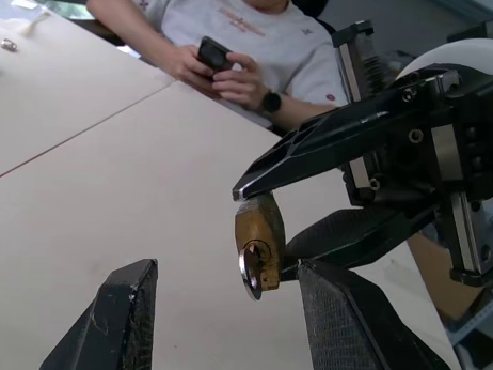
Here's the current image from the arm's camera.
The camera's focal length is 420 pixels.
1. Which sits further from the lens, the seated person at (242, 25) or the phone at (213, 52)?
the seated person
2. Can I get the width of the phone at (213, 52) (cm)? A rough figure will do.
about 7cm
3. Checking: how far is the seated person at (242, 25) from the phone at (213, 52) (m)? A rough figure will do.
about 0.23m
